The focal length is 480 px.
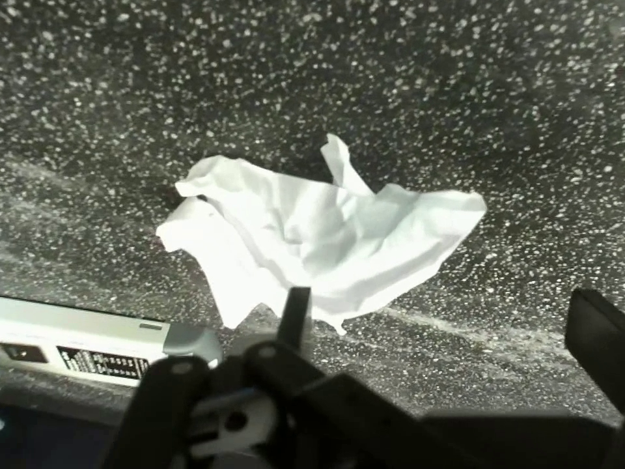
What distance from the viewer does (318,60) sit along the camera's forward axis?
0.611ft

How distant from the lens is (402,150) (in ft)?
0.70

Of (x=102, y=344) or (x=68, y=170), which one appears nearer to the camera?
(x=68, y=170)

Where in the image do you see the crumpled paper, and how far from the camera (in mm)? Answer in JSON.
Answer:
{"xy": [322, 240], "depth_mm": 244}

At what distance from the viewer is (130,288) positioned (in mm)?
331

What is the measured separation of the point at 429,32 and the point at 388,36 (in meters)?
0.01

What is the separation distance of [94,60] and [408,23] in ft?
0.41

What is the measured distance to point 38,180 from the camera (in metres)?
0.26

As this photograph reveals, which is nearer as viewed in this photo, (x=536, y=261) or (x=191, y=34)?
(x=191, y=34)

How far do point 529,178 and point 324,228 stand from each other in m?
0.10

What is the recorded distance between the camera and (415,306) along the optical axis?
31.2 centimetres

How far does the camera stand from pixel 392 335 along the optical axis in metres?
0.34

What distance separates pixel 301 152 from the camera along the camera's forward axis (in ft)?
0.73

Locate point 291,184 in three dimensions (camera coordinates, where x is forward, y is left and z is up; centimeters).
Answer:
(23.4, 1.0, 2.4)

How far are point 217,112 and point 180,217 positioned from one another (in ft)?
0.20

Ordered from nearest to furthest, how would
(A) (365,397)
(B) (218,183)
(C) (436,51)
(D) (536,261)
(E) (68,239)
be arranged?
(A) (365,397)
(C) (436,51)
(B) (218,183)
(D) (536,261)
(E) (68,239)

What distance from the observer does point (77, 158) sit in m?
0.24

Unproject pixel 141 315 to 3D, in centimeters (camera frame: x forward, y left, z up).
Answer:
(35.7, 12.3, -5.9)
